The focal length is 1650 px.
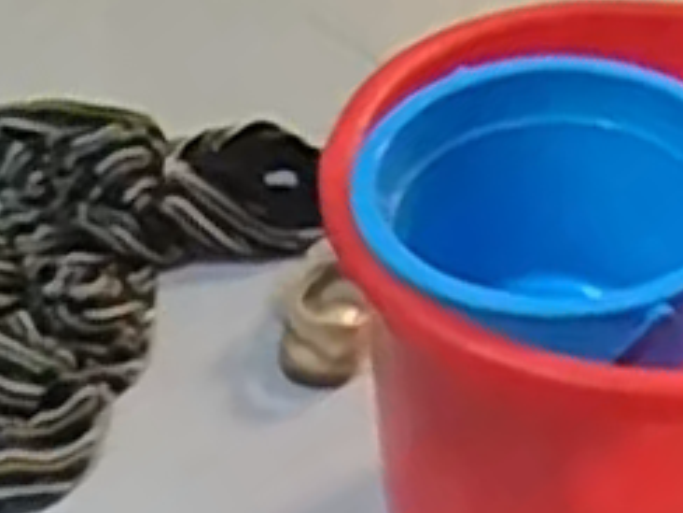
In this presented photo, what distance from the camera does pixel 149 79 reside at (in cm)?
232.6

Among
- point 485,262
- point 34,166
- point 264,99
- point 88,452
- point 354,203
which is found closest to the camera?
point 354,203

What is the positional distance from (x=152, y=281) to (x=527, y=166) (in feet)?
1.360

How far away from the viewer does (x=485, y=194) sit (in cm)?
94.3

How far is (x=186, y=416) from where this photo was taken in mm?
1155

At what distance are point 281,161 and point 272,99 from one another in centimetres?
100.8

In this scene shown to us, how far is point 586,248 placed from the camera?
0.924 meters

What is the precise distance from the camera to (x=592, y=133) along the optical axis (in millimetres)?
915

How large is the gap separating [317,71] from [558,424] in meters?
1.496

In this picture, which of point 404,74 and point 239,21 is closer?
point 404,74

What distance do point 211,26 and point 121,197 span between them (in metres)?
1.116

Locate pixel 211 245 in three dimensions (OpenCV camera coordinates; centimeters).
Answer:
(-9.9, -0.9, 125.6)

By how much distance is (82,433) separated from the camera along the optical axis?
1.150 metres

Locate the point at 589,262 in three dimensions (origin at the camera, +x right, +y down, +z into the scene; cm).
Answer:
(13.7, 0.3, 92.6)

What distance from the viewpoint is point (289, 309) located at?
46.96 inches

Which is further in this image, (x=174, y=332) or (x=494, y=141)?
(x=174, y=332)

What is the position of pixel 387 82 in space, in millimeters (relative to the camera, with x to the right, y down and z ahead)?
(26, -100, 959)

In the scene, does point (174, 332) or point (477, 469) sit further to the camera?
point (174, 332)

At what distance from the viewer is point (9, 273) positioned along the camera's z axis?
121.2 centimetres

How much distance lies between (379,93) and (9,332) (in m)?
0.364

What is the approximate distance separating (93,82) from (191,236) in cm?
110.0

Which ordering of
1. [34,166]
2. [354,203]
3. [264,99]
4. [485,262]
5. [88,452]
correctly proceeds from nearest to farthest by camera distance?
[354,203] < [485,262] < [88,452] < [34,166] < [264,99]

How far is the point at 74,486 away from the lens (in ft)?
3.605
